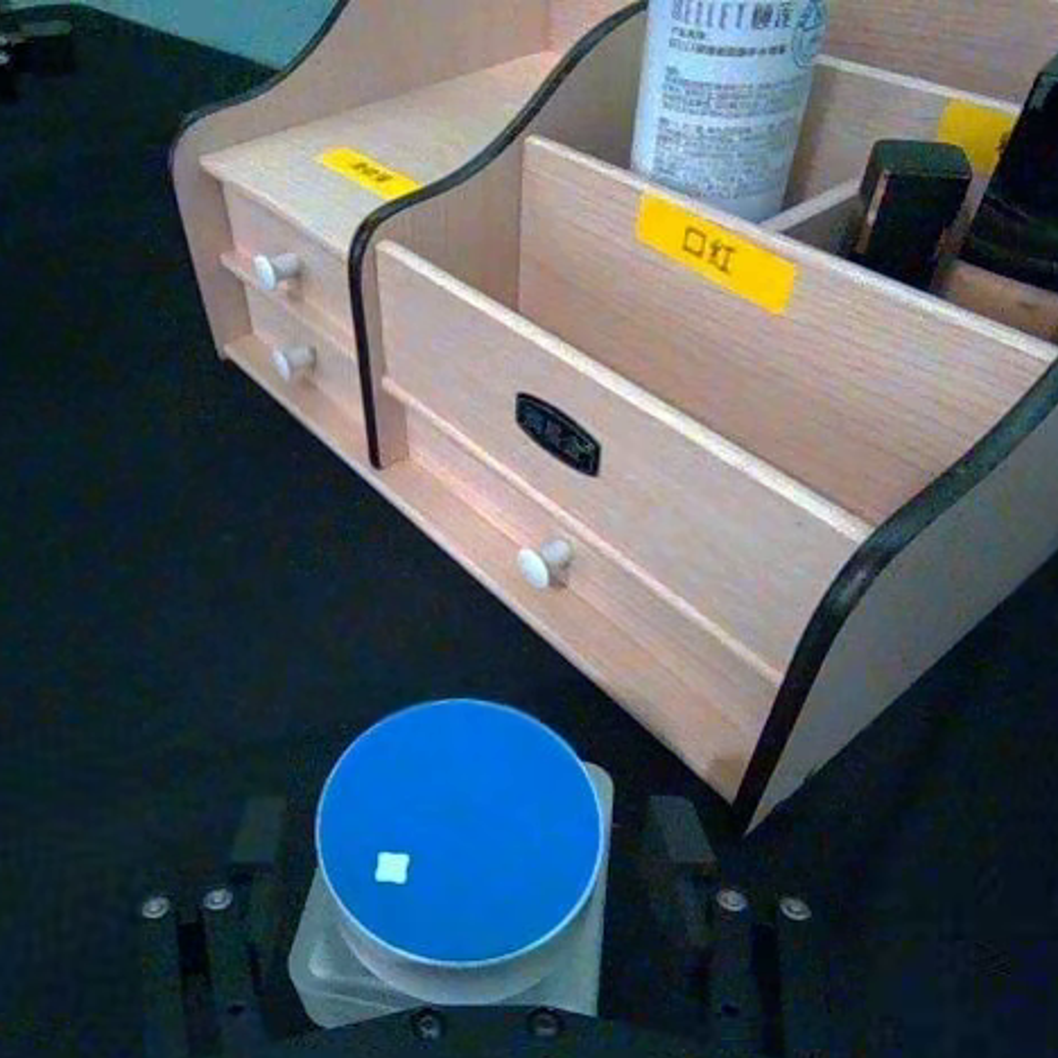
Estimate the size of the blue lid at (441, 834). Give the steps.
True span ≈ 5.0 cm
Edge pixels: (317, 834), (602, 834)
Span in pixels = 602 - 317 = 285 px
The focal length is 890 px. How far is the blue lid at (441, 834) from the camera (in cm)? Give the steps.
Depth = focal length * true span / span in pixels = 890 * 5.0 / 285 = 15.6 cm
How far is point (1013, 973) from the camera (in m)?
0.192
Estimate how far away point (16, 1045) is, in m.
0.197
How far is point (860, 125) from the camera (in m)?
0.243
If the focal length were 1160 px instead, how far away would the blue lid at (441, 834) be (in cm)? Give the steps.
Depth = focal length * true span / span in pixels = 1160 * 5.0 / 285 = 20.4 cm
